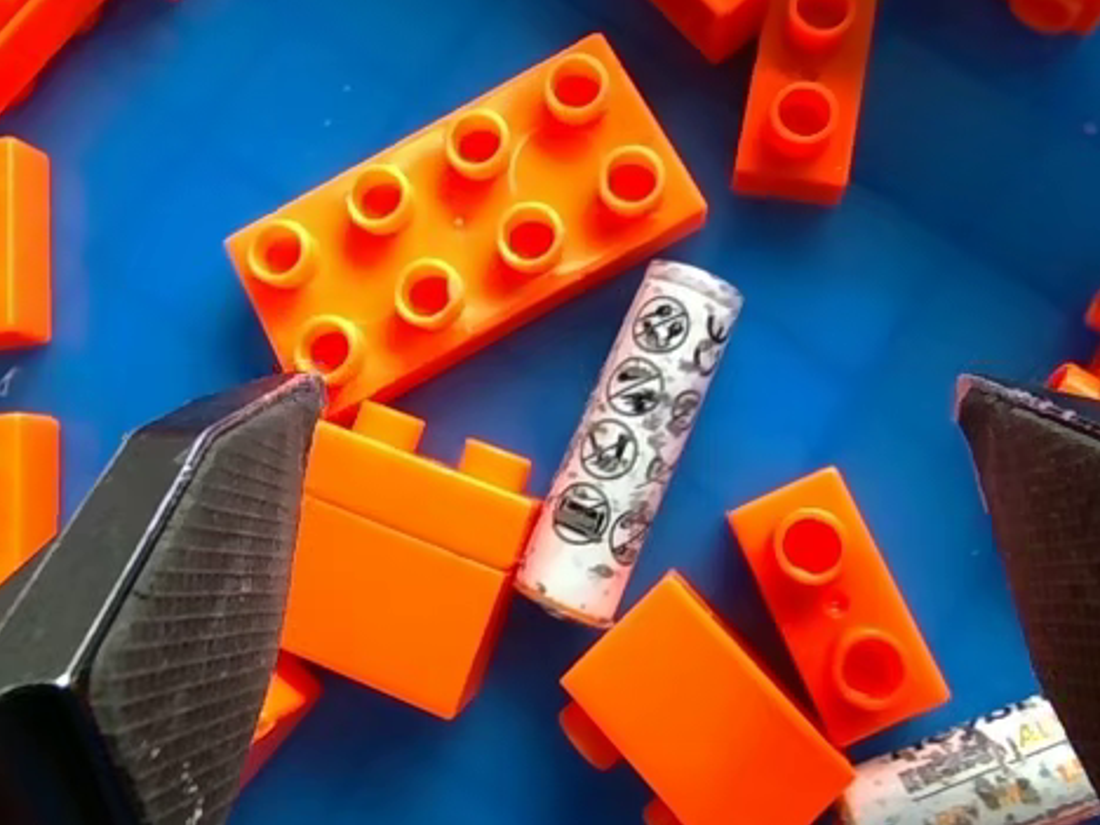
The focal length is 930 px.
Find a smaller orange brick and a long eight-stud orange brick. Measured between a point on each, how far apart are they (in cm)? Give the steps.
Smaller orange brick: pixel (842, 605), depth ≈ 11.7 cm
Long eight-stud orange brick: pixel (466, 222), depth ≈ 13.4 cm
Difference across the image ≈ 7.1 cm
Depth difference = 13.4 − 11.7 = 1.7 cm
Total distance = √(difference across the image² + depth difference²) = √(7.1² + 1.7²) = 7.3 cm
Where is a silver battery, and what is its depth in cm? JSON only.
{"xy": [626, 443], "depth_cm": 12.2}
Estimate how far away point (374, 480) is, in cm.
12.1
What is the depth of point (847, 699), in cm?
11.2
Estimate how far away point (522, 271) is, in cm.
12.9
